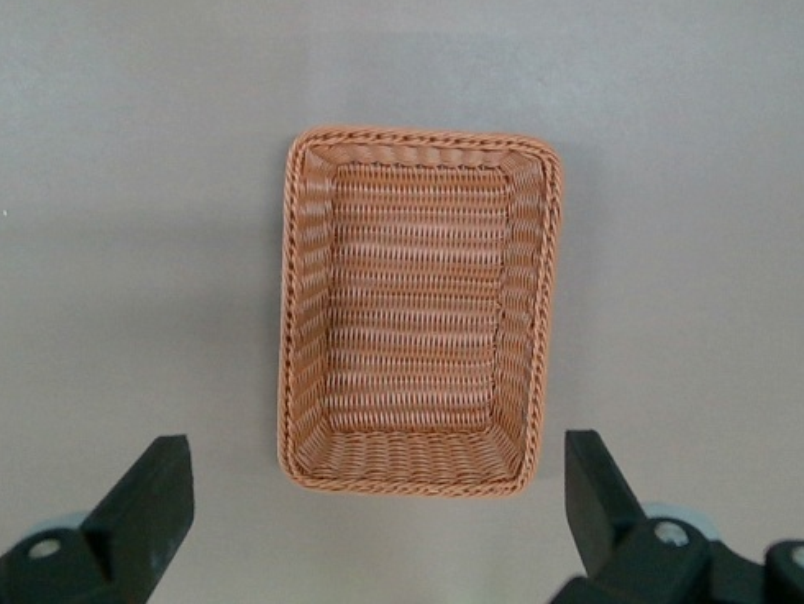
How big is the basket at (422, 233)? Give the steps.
Physical size ~ 33.7 cm
Edge pixels: (413, 493), (424, 132)
Size in the image = sqrt((424 - 413)**2 + (493 - 132)**2) = 361 px
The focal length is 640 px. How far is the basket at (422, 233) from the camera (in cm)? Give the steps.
Distance = focal length * physical size / size in the image = 640 * 33.7 / 361 = 59.7 cm
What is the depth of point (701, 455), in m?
0.651
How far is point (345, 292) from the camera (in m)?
0.629
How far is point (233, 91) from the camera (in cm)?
60.3
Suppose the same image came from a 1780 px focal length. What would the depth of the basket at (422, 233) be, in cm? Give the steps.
Distance = focal length * physical size / size in the image = 1780 * 33.7 / 361 = 166.2 cm
